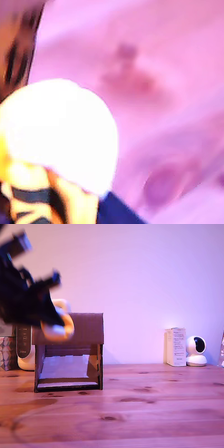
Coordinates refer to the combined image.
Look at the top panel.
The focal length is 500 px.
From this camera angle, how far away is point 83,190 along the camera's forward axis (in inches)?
3.89

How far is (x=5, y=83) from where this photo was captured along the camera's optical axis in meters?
0.290

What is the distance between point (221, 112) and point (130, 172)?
0.087m

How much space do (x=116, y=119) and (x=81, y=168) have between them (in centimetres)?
23.8

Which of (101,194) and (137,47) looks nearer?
(101,194)

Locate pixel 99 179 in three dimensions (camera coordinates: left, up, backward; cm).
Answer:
(0.3, -1.3, -10.1)

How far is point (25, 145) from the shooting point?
0.315 ft

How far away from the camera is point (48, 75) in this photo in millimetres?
341

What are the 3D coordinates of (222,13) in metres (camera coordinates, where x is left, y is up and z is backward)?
(-0.088, 0.080, -0.425)

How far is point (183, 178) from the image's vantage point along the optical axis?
1.062ft

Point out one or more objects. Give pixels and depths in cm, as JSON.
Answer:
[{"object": "footbag", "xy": [48, 144], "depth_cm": 9.6}]

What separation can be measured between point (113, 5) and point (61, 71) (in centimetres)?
8.6

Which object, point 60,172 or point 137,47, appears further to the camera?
point 137,47

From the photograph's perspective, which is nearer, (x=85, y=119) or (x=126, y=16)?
(x=85, y=119)

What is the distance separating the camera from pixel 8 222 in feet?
0.320

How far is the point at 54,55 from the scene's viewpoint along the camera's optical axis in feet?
1.155

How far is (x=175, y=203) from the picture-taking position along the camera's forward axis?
312 millimetres

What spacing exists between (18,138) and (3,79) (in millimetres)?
199
